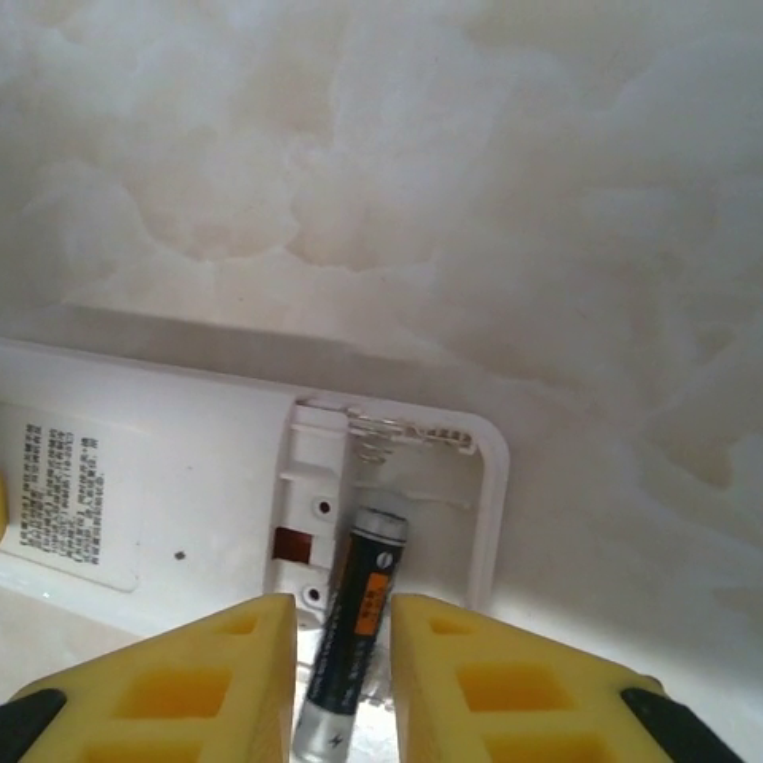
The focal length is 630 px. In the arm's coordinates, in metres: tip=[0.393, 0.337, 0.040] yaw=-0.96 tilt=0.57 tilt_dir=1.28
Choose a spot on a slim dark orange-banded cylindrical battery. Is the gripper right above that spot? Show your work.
Slim dark orange-banded cylindrical battery: at (364, 580)
Going straight down, the gripper lands at: (369, 599)
Error right in the picture ≈ 0.000 m
Error up in the picture ≈ 0.003 m
Picture right, in the arm's axes = (cos(yaw), sin(yaw)) = (cos(-0.96), sin(-0.96)) = (0.574, -0.819)
Picture up, in the arm's axes = (-sin(yaw), cos(yaw)) = (0.819, 0.574)
Move = error right × picture right + error up × picture up = 0.000 × (0.574, -0.819) + 0.003 × (0.819, 0.574) = (0.002, 0.002) m
Target = tip + move = (0.393, 0.337) + (0.002, 0.002) = (0.395, 0.339) m
Distance to move = √(0.002² + 0.002²) = 0.003 m
Lined up (within 0.02 m)? 0.003 < 0.02, so yes
